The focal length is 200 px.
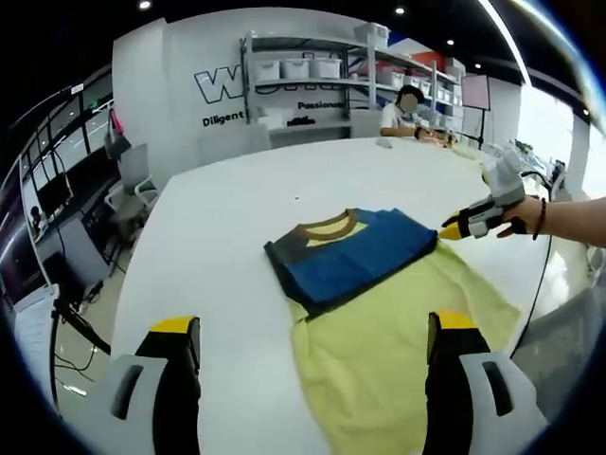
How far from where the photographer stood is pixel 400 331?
0.226 metres

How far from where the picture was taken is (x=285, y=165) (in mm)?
773

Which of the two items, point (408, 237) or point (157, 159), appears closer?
point (408, 237)

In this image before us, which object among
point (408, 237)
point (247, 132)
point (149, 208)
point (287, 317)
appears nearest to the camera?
point (287, 317)

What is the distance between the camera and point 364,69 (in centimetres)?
227.1

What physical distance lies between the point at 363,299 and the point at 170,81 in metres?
2.832

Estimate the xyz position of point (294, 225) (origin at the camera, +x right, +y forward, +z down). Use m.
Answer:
(-0.028, 0.439, -0.004)

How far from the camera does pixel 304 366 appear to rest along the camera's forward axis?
0.197m

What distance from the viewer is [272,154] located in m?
0.941

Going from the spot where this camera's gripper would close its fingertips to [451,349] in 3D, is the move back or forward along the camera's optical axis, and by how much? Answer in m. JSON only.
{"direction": "back", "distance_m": 0.067}

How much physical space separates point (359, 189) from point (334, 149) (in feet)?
1.559

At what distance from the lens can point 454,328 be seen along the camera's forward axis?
6.9 centimetres

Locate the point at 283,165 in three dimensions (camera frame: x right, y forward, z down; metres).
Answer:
(-0.096, 0.774, -0.246)

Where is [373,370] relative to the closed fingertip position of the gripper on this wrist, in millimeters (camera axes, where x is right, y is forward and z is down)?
(82, 63, 122)

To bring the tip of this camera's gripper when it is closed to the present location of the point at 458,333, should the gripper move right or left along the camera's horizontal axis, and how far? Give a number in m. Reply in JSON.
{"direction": "right", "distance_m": 0.074}

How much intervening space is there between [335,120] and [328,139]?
33.1 cm

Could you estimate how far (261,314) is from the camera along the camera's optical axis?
0.871ft

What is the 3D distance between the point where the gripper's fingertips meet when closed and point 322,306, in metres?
0.153

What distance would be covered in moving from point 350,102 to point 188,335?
10.823 feet

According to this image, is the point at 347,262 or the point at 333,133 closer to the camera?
the point at 347,262

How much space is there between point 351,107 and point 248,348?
10.691 feet

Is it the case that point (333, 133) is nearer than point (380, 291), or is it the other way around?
point (380, 291)

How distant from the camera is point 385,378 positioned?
17.6 centimetres

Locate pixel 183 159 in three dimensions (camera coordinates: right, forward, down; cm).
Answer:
(-159.4, 211.6, -86.1)

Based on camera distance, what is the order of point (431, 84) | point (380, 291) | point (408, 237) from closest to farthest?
1. point (380, 291)
2. point (408, 237)
3. point (431, 84)

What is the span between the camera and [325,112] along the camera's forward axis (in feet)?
8.647

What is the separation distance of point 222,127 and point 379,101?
97.73 inches
